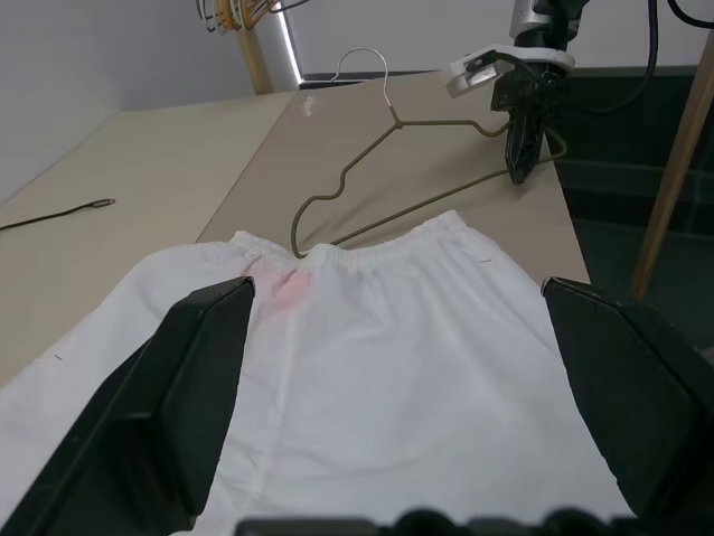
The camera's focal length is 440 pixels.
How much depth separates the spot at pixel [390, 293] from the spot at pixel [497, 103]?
5.8 centimeters.
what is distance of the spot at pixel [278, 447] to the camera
30.0 centimeters.
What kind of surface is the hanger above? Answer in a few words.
A flat beige-brown tabletop
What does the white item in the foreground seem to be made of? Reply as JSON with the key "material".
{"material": "fabric"}
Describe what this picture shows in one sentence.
Between the dark jaws of a gripper, a white garment with a gathered elastic waist and a pinkish stain lies on a table, while another robotic gripper holds a clothes hanger behind it.
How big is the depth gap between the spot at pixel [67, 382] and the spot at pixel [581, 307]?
28.4 centimeters.
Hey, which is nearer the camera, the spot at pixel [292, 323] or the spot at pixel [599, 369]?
The spot at pixel [599, 369].
